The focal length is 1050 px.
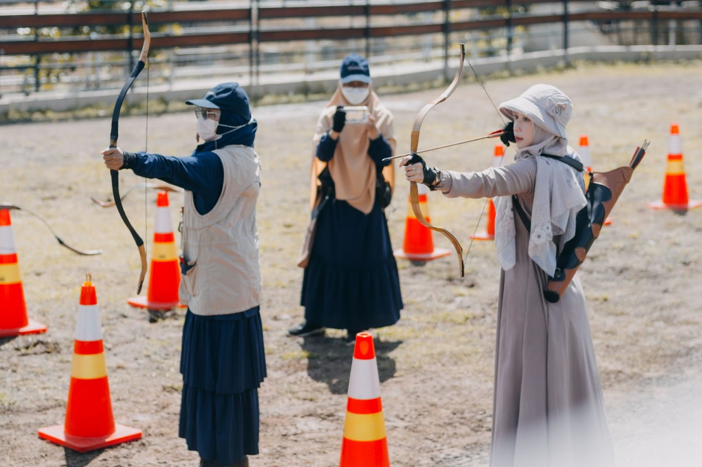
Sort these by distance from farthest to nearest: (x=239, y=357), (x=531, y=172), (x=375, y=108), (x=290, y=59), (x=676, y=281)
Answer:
(x=290, y=59), (x=676, y=281), (x=375, y=108), (x=239, y=357), (x=531, y=172)

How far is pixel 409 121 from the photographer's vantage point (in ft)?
51.6

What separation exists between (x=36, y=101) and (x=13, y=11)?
9.35m

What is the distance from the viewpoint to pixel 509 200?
455cm

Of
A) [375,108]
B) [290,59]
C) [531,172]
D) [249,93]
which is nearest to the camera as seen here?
[531,172]

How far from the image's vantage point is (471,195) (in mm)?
4199

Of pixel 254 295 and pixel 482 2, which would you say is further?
pixel 482 2

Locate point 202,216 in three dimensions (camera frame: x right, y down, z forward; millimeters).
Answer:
(-725, -82, 5133)

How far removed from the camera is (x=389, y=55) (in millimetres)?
22533

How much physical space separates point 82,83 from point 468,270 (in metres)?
11.9

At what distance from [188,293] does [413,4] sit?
1659cm

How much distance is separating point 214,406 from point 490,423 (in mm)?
1726

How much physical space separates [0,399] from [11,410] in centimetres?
20

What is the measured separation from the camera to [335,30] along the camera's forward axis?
65.5 ft

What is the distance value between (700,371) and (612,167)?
607cm

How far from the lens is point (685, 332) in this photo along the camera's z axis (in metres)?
7.56

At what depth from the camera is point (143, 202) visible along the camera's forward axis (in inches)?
449

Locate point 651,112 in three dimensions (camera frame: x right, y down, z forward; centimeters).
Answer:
(457, -185, 1605)

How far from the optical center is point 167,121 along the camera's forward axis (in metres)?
15.8

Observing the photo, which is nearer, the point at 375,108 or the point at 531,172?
the point at 531,172

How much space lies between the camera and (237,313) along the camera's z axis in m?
5.23

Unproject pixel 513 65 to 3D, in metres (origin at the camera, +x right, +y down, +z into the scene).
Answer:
(3.39, -3.50, 21.97)

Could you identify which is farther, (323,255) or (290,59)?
(290,59)
